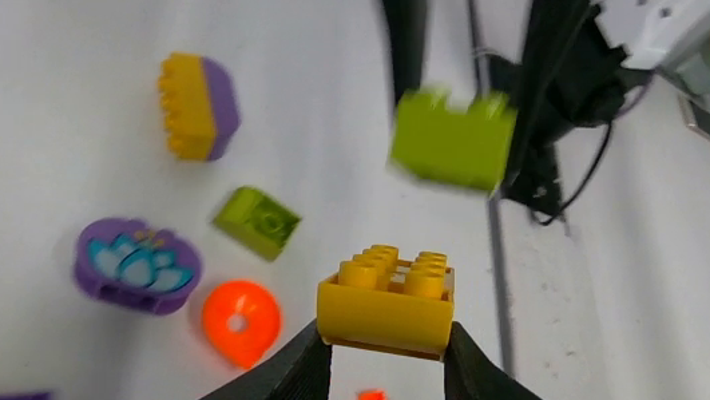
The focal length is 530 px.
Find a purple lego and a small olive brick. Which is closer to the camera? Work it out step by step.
Purple lego: at (137, 265), depth ≈ 27.4 cm
Small olive brick: at (257, 221), depth ≈ 33.8 cm
Compare the depths: 27.4 < 33.8
Closer to the camera: purple lego
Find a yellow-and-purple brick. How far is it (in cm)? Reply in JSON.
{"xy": [195, 105], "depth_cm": 33.2}
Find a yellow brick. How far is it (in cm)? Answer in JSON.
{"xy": [385, 298], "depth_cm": 11.9}
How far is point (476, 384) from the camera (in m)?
0.098
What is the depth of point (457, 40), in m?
0.589
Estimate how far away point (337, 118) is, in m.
0.440
